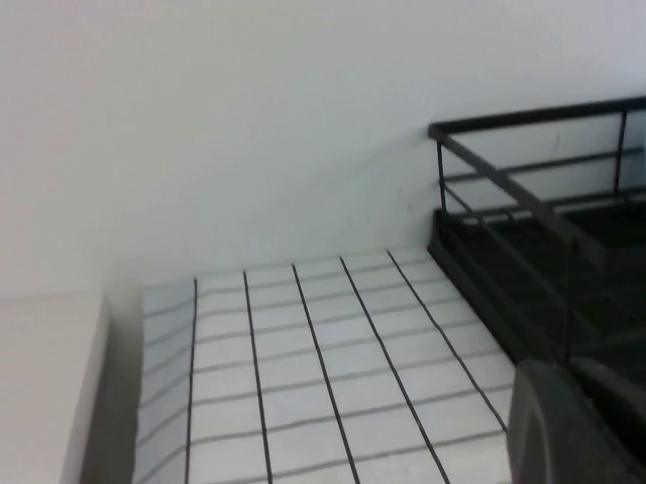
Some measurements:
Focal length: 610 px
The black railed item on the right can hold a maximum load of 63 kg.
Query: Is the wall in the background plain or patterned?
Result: The wall is plain.
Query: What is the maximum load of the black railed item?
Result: Its maximum load is 63 kg.
Query: Distance between pixel column 114, row 242 and the point at pixel column 45, row 383 please
Give it in millimeters.
Result: 146 millimetres
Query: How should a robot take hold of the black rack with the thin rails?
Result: Grip it gently by a rail.
Query: Need depth of pixel column 123, row 239 from the camera. Give it in millimeters.
Result: 549 millimetres
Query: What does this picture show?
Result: A white surface marked with a grid of dark lines lies in front of a plain pale wall, with a black railed rack on the right and a white object on the left.
Query: what is distance of the point at pixel column 45, row 383 to the camera
Give it in millimeters.
Result: 446 millimetres
Query: the depth at pixel column 114, row 242, in millimeters?
Result: 549 millimetres
